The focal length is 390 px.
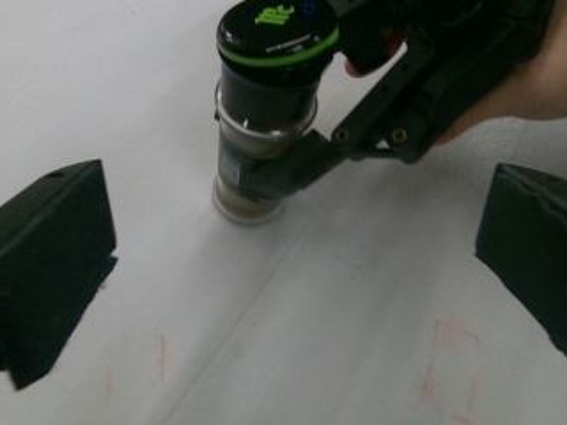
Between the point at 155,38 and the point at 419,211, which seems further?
the point at 155,38

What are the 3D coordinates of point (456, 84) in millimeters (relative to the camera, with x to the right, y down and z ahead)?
(60, -45, 136)

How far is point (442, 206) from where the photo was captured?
0.797 ft

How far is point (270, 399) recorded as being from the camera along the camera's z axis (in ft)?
0.567

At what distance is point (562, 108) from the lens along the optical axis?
0.168 metres

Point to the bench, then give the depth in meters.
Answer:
[57, 80], 0.240 meters

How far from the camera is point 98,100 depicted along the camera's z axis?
0.784ft

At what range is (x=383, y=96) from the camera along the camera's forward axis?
145mm

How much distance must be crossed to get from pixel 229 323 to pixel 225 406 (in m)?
0.037

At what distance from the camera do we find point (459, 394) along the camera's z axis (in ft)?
0.618

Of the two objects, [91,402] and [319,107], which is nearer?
[91,402]

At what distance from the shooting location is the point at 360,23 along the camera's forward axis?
6.97 inches

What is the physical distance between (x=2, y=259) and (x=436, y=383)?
0.193m

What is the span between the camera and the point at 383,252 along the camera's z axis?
220 mm

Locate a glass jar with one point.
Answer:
(256, 151)

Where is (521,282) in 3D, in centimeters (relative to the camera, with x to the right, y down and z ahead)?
(4.9, 1.5, 8.1)

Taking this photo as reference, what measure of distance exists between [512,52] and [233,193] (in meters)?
0.129

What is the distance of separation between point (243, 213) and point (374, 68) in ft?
0.341

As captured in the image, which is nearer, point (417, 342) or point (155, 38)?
point (417, 342)
